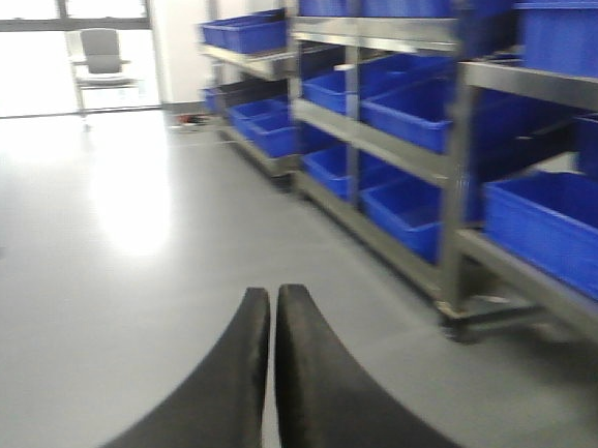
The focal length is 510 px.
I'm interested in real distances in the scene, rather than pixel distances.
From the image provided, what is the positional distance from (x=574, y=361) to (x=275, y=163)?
5.804 ft

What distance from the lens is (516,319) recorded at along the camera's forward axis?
5.905 feet

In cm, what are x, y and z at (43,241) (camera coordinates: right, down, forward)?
(-121.8, 8.4, 241.0)

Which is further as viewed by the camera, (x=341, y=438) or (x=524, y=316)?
(x=524, y=316)

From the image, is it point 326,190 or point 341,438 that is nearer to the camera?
point 341,438

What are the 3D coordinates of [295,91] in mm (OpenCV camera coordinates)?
(-19, -709, 2694)

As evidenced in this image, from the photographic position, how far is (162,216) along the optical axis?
268.4 centimetres

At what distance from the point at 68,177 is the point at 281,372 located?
3.594 metres

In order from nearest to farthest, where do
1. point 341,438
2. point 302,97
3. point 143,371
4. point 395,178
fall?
point 341,438, point 143,371, point 395,178, point 302,97

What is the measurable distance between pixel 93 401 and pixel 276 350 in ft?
4.974

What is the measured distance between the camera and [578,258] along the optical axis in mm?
1259

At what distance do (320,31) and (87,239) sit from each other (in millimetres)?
1471

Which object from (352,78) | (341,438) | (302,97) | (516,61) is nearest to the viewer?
(341,438)

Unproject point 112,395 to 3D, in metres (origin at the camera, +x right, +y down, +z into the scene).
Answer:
(-0.528, 0.484, 1.461)

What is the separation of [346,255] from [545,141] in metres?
0.921

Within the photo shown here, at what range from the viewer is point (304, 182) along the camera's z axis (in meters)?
2.800

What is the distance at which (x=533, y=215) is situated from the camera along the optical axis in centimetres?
136.8

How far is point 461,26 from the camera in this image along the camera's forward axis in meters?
1.412

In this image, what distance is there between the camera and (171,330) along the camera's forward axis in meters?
1.743

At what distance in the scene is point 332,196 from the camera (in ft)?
8.175

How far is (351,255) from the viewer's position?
7.470ft

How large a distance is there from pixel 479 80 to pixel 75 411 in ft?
4.607
